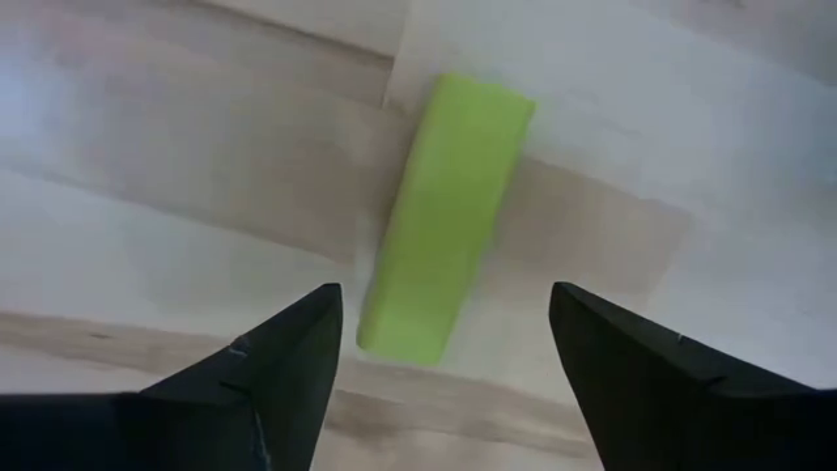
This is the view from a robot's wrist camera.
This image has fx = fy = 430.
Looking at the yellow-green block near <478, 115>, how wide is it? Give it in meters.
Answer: 0.026 meters
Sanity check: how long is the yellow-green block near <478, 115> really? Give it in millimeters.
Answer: 76 millimeters
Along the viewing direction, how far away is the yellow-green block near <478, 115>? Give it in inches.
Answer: 3.9 inches
